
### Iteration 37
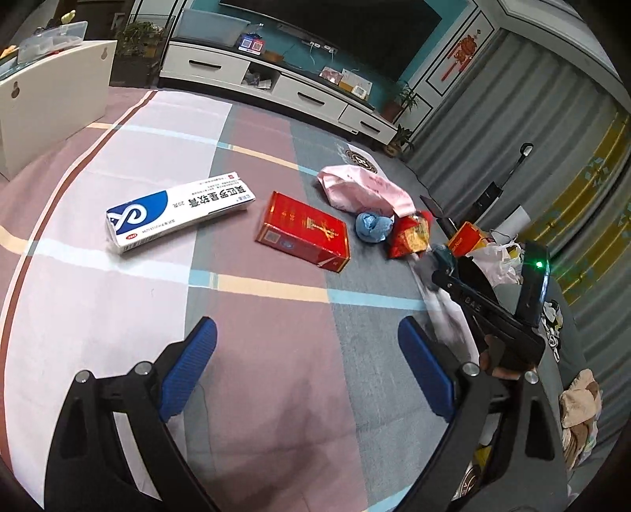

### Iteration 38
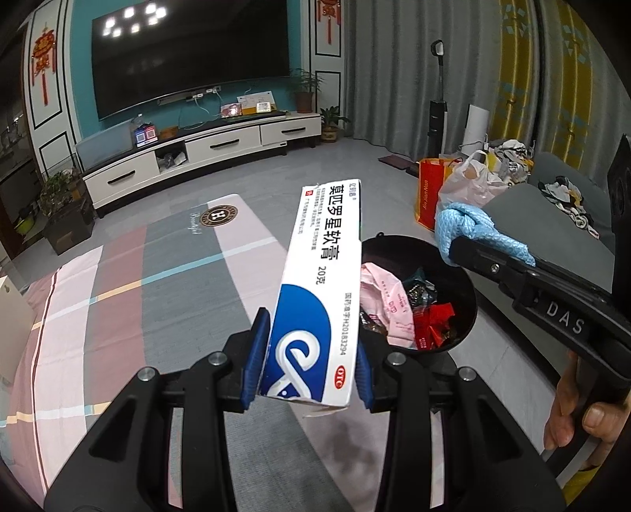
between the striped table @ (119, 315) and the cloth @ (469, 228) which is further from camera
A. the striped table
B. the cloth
A
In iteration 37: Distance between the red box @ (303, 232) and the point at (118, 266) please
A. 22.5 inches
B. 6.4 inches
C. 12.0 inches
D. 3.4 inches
B
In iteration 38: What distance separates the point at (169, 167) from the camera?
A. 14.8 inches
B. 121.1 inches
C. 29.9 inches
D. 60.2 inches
D
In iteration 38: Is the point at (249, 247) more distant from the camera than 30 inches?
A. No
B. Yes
A
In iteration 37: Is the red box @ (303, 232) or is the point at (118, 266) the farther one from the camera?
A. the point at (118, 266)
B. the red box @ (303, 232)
B
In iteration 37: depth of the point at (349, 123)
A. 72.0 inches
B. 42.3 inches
A
